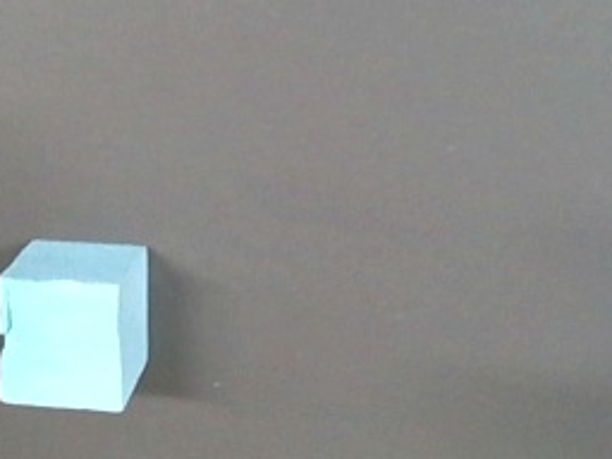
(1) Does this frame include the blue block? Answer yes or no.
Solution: Yes.
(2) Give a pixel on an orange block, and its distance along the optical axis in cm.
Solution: This image doesn't seem to have an orange block in it.
